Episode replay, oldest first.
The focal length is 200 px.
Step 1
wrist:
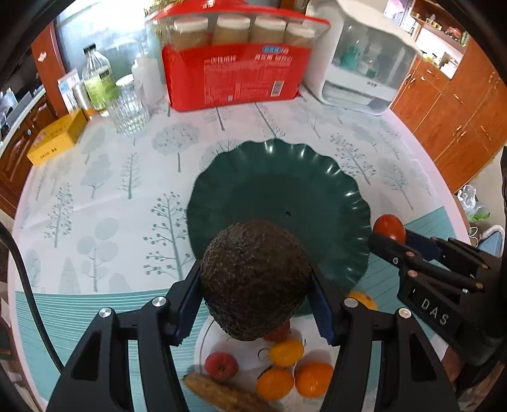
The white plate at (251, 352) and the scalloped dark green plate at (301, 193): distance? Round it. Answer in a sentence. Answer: They're about 21 cm apart.
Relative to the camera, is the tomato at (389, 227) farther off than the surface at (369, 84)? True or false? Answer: False.
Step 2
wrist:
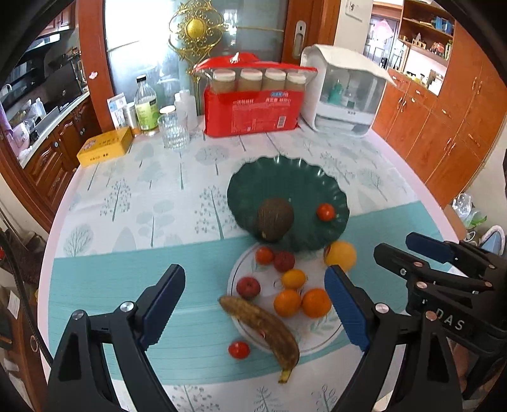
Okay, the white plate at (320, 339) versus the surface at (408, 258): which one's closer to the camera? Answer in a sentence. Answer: The surface at (408, 258) is closer to the camera.
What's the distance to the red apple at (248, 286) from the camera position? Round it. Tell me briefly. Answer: 26 cm or so.
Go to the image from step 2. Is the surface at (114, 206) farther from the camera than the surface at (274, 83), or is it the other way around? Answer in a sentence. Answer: The surface at (274, 83) is more distant.
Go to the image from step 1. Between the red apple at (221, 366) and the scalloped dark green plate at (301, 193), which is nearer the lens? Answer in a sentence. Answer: The red apple is the nearer one.
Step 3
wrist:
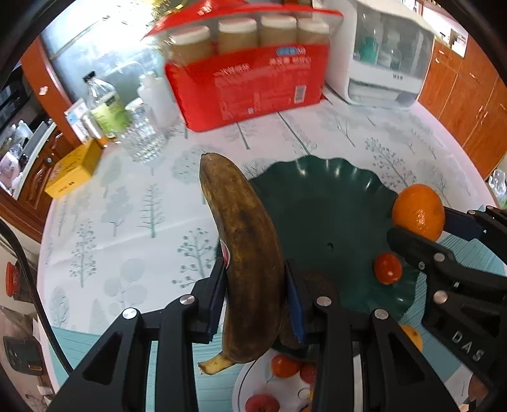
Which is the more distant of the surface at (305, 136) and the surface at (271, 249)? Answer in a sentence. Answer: It would be the surface at (305, 136).
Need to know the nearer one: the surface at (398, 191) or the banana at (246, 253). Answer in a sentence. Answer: That's the banana at (246, 253).
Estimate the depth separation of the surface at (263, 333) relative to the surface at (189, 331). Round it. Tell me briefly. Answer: 3 cm behind.
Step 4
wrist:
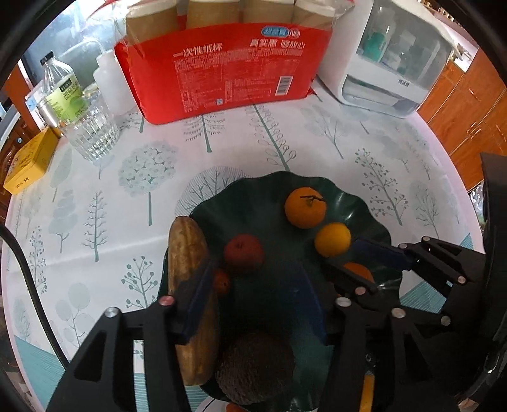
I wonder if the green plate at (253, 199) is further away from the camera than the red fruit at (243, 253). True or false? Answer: True.
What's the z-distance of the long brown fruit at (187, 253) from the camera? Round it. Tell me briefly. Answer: Looks like 13 cm.
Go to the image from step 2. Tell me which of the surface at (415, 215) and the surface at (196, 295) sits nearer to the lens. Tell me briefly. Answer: The surface at (196, 295), by the look of it.
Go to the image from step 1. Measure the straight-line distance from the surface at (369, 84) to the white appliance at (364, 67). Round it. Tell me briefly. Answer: Estimated: 5 cm.
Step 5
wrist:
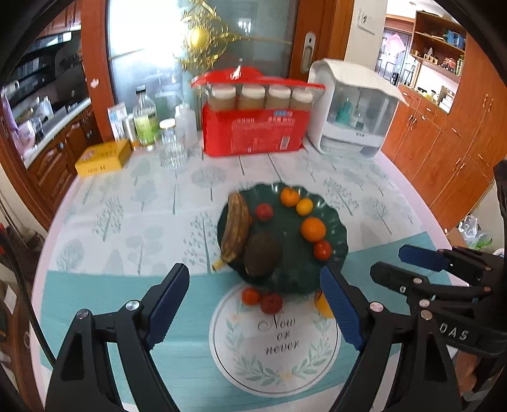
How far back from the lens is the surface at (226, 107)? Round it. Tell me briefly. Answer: 39 cm.
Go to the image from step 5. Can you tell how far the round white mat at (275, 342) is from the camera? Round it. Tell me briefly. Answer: Estimated at 24 cm.
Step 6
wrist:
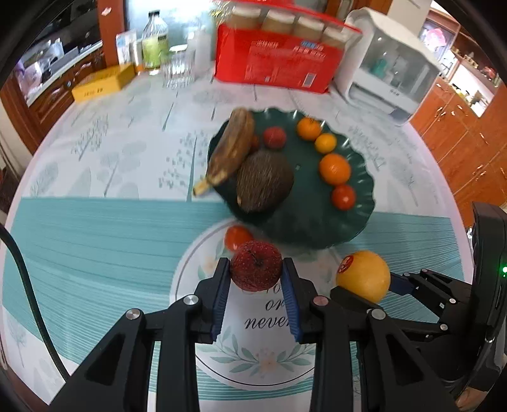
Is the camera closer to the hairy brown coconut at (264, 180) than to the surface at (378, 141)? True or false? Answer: True.
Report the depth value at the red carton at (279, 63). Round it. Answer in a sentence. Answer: It's 33 cm away.
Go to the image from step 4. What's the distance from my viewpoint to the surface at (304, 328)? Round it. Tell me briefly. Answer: 16 cm.
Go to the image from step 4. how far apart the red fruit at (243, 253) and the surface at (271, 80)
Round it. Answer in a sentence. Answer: My estimate is 24 cm.
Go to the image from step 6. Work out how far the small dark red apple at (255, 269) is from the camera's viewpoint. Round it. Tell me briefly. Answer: About 11 cm.
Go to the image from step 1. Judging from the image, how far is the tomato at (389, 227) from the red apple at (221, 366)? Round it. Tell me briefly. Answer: approx 20 cm
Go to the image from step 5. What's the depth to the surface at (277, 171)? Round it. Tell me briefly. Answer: 49 cm, roughly.
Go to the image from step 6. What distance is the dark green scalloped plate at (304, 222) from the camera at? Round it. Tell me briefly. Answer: About 23 cm from the camera.
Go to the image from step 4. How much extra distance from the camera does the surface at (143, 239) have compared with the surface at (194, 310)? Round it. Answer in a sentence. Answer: I'd say 11 cm.
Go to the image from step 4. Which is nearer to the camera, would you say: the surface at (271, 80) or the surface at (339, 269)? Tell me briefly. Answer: The surface at (339, 269), it seems.
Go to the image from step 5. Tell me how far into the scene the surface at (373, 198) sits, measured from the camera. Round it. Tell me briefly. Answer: 46 cm, roughly.
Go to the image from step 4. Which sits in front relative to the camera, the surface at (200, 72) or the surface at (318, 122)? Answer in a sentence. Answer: The surface at (200, 72) is closer.
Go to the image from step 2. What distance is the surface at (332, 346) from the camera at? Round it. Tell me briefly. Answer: 23 cm, roughly.
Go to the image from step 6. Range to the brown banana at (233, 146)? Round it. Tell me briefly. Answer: 19 cm, roughly.
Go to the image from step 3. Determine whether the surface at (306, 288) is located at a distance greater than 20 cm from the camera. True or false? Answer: False.
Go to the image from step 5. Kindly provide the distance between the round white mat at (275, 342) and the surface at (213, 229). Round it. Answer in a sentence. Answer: They're about 23 cm apart.
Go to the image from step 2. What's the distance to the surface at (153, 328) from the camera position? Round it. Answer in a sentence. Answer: It's about 7 cm away.
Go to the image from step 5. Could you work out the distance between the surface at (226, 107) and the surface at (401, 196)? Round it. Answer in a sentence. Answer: I'd say 57 cm.
